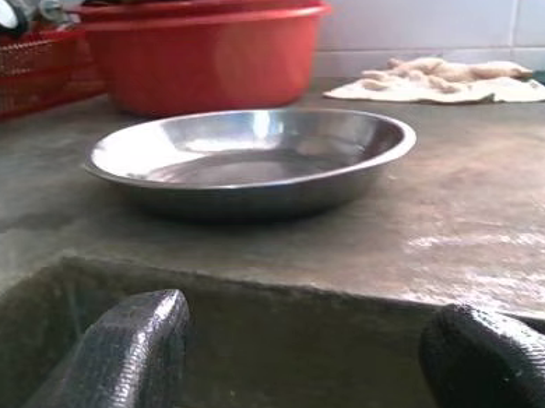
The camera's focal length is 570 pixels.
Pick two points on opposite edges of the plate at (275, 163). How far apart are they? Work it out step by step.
True span ≈ 15.8 cm
Opposite edges: (91, 172), (402, 157)
Apparent span = √((402 − 91)² + (172 − 157)²) = 311 px
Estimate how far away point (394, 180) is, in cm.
33.9
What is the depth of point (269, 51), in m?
0.539
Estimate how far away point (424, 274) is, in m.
0.226
